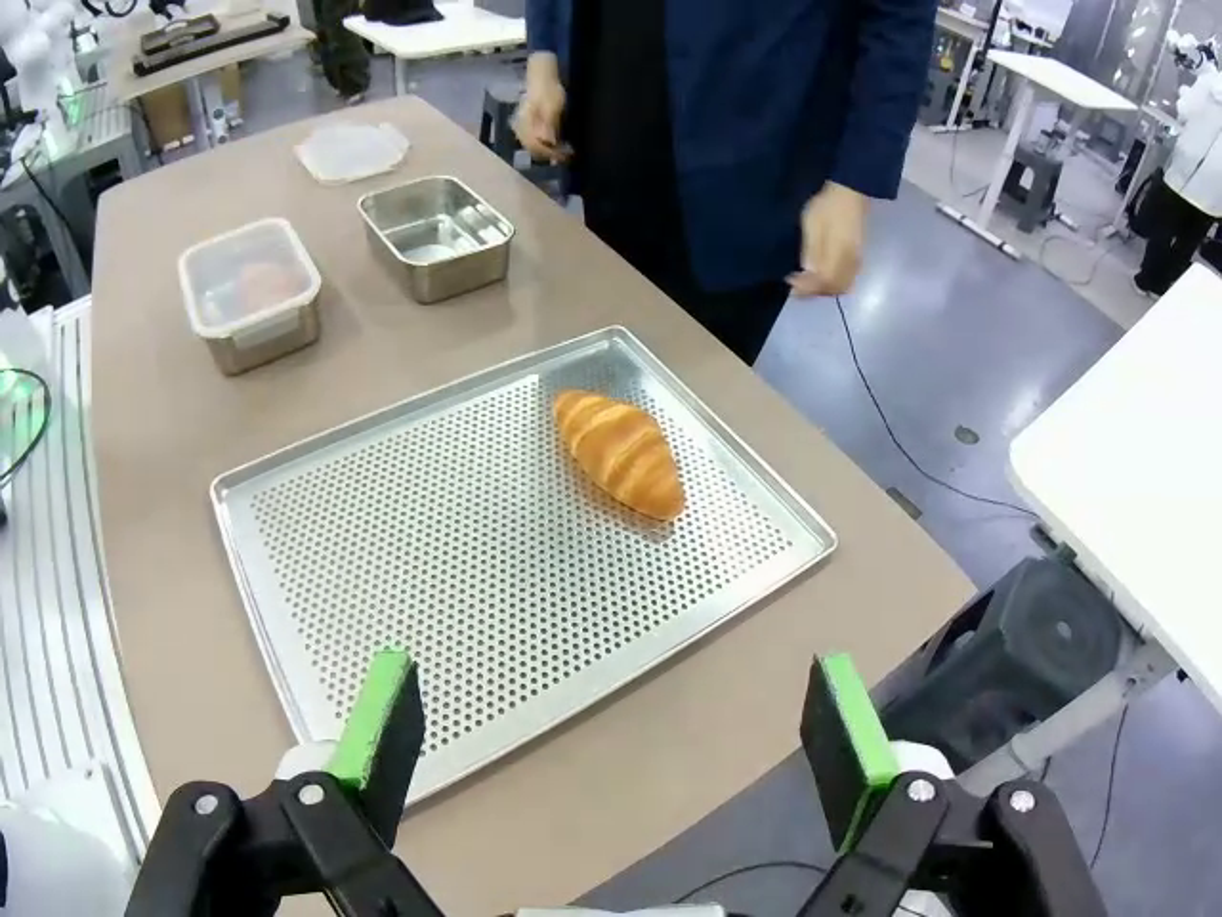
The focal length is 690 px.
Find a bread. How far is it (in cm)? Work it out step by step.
Position in the image: (617, 444)
Edges: (592, 477), (654, 422)
Size in pixels = sqrt((654 - 592)**2 + (477 - 422)**2) = 83 px
Actual size ~ 6.3 cm
Depth = focal length * actual size / size in pixels = 690 * 6.3 / 83 = 52.4 cm
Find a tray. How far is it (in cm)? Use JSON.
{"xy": [434, 526], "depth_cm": 50.7}
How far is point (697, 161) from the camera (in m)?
0.711
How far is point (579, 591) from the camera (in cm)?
48.1
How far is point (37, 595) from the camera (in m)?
0.562
